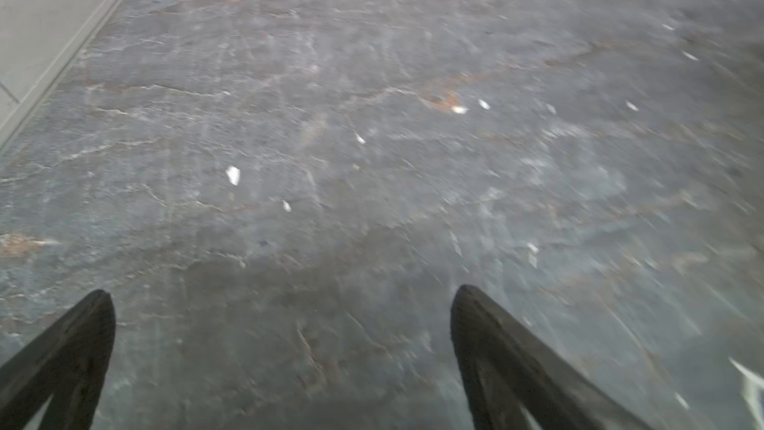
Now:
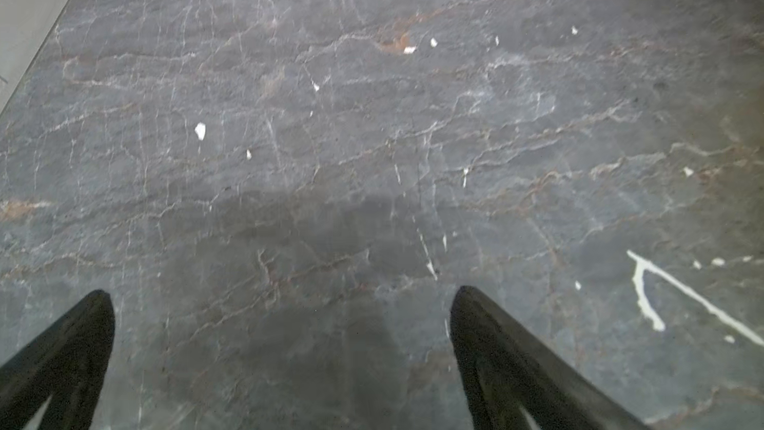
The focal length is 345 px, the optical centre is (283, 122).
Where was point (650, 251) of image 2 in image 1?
[760, 364]
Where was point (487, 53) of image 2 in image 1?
[543, 121]
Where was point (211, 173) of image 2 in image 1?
[244, 223]
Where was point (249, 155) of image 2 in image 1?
[287, 207]
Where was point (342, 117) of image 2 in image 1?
[391, 175]
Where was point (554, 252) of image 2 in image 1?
[648, 357]
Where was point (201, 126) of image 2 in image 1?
[234, 170]
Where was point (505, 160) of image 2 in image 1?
[577, 241]
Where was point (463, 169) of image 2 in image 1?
[530, 246]
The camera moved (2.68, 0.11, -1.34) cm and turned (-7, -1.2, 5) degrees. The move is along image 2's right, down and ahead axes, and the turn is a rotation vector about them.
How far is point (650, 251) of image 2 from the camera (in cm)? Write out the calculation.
Match in image 1: (760, 364)
Lens distortion: small, but non-square pixels can throw off triangulation
Depth ≈ 13.4 cm
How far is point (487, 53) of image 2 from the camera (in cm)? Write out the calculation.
Match in image 1: (543, 121)
Lens distortion: small
Corrected for the turn = (543, 121) rotated by (7, 1.2, -5) degrees = (555, 55)
Disparity in x = 555 − 487 = 68 px
Pixels from centre = 555 − 283 = 272 px
Depth = (focal length × move right − pixels from centre × move ahead) / disparity = (345 × 2.68 − 272 × (-1.34)) / 68 = (924.6 − (-364.48)) / 68 = 1289.08 / 68 = 19.0 cm
